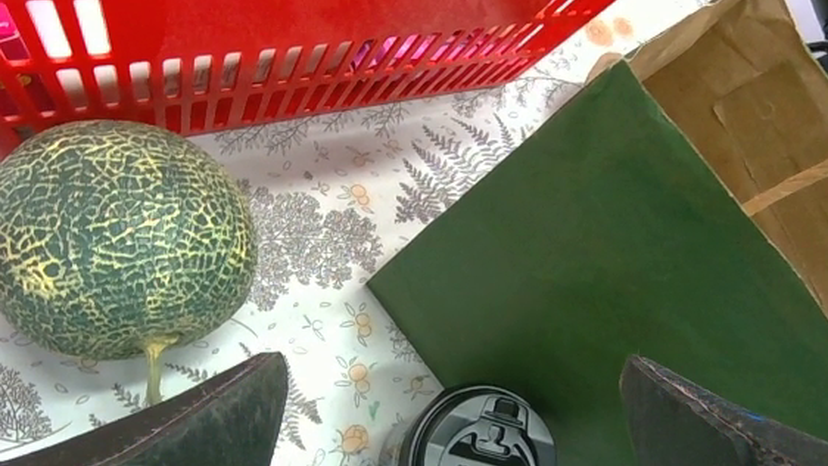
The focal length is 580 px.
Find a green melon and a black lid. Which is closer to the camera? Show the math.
Green melon: at (128, 257), depth ≈ 23.9 cm
Black lid: at (479, 456), depth ≈ 30.3 cm
Depths: 23.9 < 30.3
Answer: green melon
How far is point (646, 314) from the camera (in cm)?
23.4
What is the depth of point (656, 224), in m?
0.20
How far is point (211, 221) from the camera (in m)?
0.26
